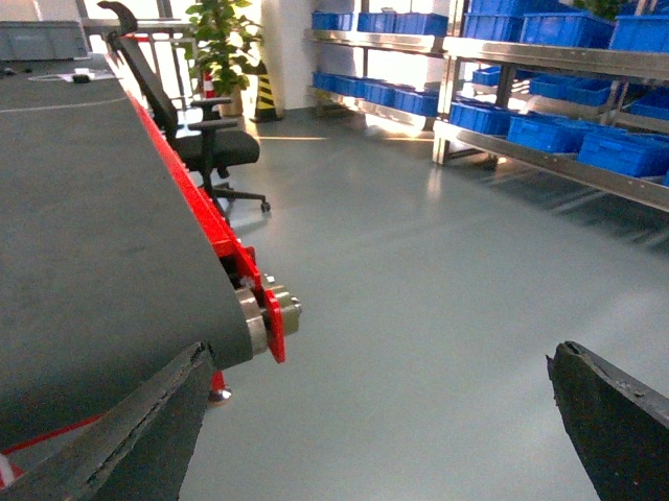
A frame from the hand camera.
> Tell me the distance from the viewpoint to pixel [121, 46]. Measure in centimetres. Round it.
185 cm.
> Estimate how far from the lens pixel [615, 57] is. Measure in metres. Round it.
It's about 1.97 m away.
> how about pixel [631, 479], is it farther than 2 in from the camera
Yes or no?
Yes
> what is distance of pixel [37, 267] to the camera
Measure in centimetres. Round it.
Approximately 54 cm.
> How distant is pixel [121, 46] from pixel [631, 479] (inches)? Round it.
It comes to 90 in.
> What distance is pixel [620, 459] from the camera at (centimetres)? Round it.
Close to 8 cm.
